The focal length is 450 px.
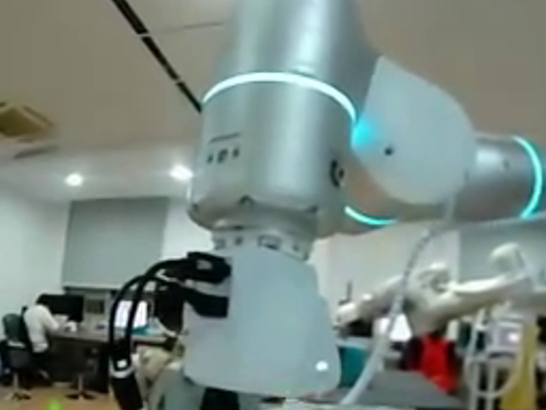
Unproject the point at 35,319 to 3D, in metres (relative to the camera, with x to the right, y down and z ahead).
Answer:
(-2.653, 1.076, 4.379)

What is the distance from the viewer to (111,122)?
3844 mm

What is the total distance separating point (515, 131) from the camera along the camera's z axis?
324.7cm

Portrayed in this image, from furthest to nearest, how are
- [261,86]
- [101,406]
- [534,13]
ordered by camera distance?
[101,406] → [534,13] → [261,86]

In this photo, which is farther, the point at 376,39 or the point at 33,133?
the point at 33,133

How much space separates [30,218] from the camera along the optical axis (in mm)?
4967

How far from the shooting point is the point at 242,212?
24.9 cm

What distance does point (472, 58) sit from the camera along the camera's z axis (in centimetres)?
253.7

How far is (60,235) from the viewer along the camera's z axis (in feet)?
17.494

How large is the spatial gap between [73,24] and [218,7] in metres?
0.924

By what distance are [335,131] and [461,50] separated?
2.627m

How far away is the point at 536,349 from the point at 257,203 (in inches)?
184.81

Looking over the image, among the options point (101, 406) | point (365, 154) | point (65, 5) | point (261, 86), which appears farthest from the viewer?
point (101, 406)

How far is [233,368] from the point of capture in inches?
9.01

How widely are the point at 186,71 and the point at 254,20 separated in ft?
9.810

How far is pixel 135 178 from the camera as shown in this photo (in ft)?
16.204

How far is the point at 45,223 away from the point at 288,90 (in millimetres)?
5662

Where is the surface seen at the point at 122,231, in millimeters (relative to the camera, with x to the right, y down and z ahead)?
(-1753, 243, 5084)

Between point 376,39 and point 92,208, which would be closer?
point 376,39

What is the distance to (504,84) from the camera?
8.853 ft

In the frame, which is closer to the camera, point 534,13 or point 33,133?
point 534,13

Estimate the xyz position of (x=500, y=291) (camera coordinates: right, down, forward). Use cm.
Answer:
(70.7, 25.0, 126.7)

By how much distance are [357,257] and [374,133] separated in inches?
176.88
